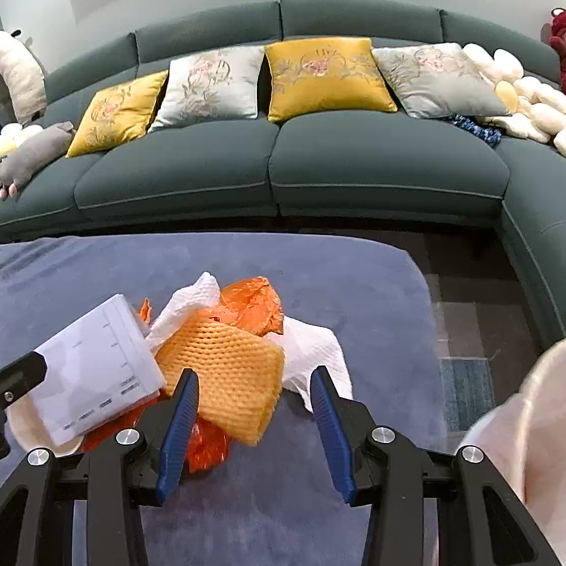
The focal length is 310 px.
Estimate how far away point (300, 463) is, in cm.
22.6
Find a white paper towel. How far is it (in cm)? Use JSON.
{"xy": [309, 347], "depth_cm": 28.1}
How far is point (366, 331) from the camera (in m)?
0.300
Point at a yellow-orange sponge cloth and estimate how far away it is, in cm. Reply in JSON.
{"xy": [240, 367], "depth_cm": 20.1}
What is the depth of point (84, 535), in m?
0.192
